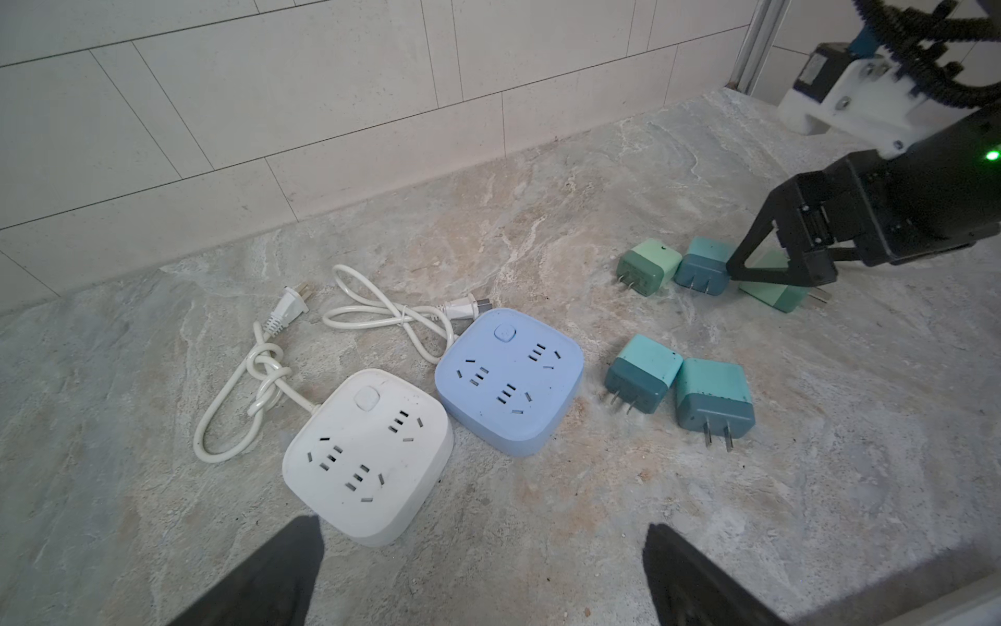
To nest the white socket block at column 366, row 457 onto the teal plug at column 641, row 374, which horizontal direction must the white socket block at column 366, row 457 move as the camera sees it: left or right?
right
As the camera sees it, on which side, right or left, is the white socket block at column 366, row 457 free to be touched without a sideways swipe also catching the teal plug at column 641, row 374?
left
